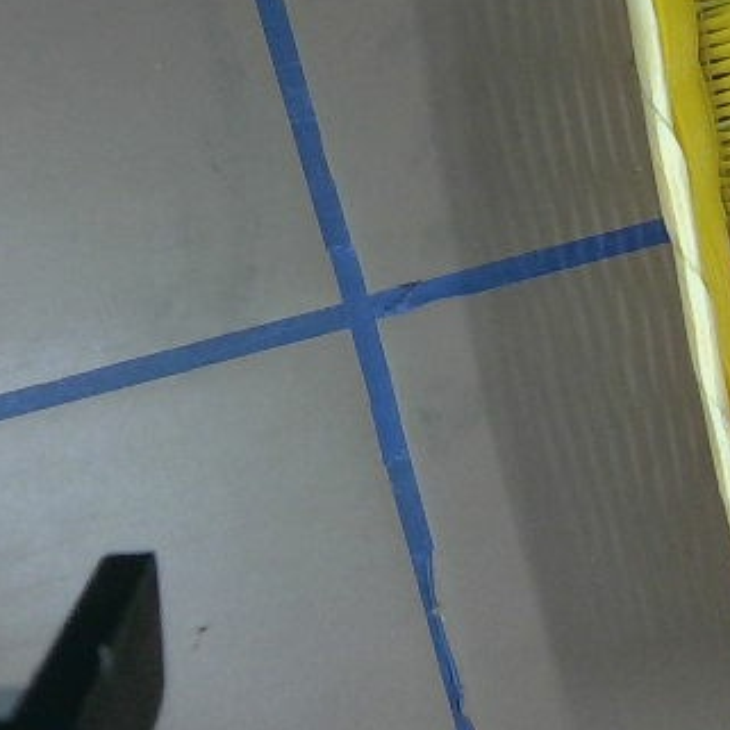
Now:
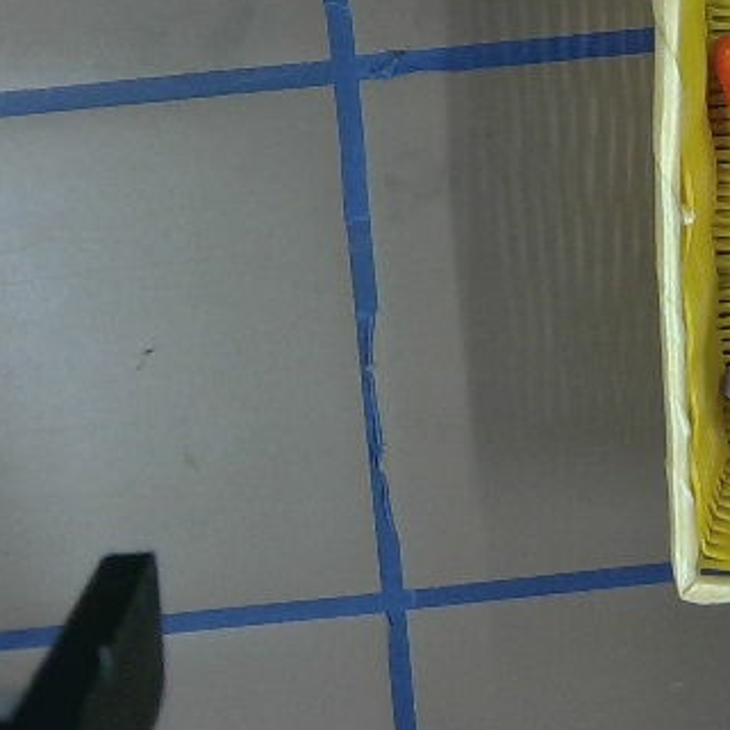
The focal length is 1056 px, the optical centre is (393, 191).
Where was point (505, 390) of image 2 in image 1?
[582, 610]
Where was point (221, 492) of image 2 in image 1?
out of view
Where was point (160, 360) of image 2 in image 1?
[215, 636]
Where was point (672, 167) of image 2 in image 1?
[714, 381]
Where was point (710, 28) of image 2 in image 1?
[729, 210]
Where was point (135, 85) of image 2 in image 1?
[147, 362]
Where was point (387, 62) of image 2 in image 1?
[401, 297]
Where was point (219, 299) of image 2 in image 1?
[267, 563]
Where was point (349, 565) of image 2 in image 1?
out of view
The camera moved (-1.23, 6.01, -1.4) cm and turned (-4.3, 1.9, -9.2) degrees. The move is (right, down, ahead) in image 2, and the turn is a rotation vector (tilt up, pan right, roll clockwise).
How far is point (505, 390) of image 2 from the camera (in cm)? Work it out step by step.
Same point in image 1: (582, 610)
Lens distortion: small
Without the rotation = (582, 610) rotated by (4.3, -1.9, 9.2) degrees = (481, 541)
Shift in y = 541 - 390 = 151 px
Pixels from centre = 541 - 191 = 350 px
Depth = (focal length * move down - pixels from centre * move ahead) / shift = (1056 * 6.01 - 350 * (-1.4)) / 151 = (6346.56 - (-490)) / 151 = 6836.56 / 151 = 45.3 cm
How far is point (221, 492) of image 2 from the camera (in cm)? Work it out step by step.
Same point in image 1: out of view, so can't triangulate
Depth by eye ≈ 45.8 cm
